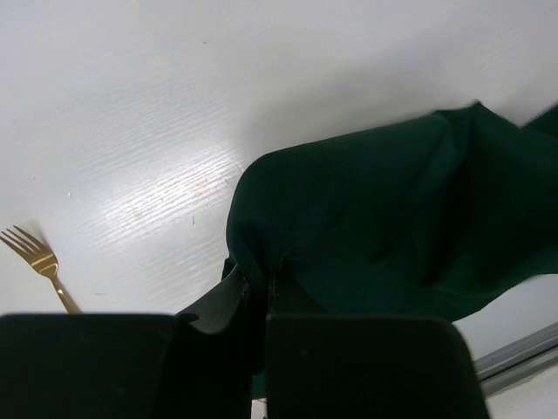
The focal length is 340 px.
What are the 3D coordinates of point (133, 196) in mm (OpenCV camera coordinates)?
(-135, -15, 318)

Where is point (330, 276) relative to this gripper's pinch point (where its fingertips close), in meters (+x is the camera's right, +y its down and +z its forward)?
(0.054, 0.042, 0.169)

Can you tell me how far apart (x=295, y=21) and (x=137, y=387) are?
333 mm

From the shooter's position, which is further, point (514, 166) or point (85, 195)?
point (85, 195)

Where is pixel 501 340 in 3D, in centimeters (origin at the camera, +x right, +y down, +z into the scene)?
(24.6, 14.2, 37.5)

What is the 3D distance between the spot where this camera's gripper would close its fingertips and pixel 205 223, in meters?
0.19

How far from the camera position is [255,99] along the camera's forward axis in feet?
1.03

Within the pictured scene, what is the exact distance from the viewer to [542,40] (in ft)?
1.06

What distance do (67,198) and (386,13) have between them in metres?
0.34

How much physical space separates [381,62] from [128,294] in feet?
1.07

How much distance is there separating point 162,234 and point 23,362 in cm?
30.7

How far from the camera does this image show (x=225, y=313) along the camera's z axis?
7.7 cm

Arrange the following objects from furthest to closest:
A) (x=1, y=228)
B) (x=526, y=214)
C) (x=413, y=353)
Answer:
(x=1, y=228) → (x=526, y=214) → (x=413, y=353)

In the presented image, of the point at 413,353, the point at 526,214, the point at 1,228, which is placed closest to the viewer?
the point at 413,353

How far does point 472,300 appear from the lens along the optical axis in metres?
0.34

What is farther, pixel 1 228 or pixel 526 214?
pixel 1 228

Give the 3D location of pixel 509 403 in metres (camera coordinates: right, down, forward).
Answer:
(0.259, 0.215, 0.381)

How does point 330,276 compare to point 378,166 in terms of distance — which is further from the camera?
point 330,276

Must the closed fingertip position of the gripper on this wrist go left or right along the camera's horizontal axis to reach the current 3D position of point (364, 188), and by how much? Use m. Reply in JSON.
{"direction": "right", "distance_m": 0.080}

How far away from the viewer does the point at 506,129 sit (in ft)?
0.96

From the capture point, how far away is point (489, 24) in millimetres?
318

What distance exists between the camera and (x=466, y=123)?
30.3 centimetres

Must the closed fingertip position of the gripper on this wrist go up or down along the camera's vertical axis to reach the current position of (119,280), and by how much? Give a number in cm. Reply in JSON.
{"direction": "down", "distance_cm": 4.9}

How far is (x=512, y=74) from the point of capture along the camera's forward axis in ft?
1.07

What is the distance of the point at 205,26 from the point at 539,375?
0.50m

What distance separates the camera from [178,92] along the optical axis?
0.31 metres

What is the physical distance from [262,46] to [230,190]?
133mm
